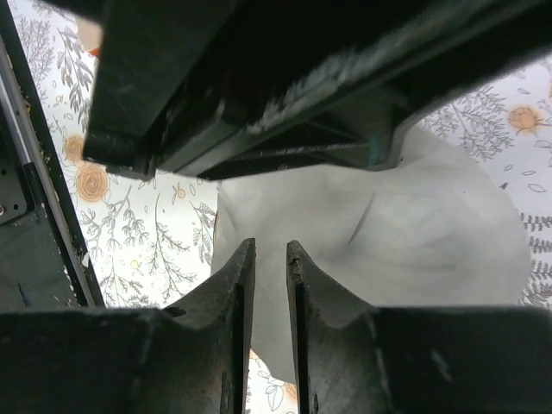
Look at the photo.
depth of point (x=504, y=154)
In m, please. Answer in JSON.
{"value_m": 0.27}

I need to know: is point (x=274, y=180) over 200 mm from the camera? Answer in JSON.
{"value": false}

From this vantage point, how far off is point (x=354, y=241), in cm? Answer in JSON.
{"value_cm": 17}

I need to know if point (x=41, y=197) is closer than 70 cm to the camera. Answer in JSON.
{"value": true}

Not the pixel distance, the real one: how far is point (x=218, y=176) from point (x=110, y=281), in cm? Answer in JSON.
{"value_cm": 30}

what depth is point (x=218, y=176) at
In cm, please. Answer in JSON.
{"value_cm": 10}

